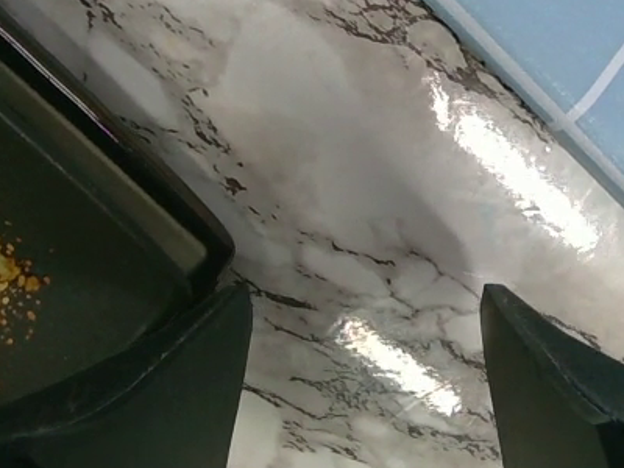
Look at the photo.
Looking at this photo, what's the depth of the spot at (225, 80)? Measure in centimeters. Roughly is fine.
14 centimeters.
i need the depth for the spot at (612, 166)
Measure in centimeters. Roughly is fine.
14 centimeters.
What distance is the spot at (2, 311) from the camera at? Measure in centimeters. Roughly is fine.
13 centimeters.
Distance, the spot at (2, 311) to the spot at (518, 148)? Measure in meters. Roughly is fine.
0.12 meters.
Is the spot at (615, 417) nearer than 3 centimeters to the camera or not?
No.
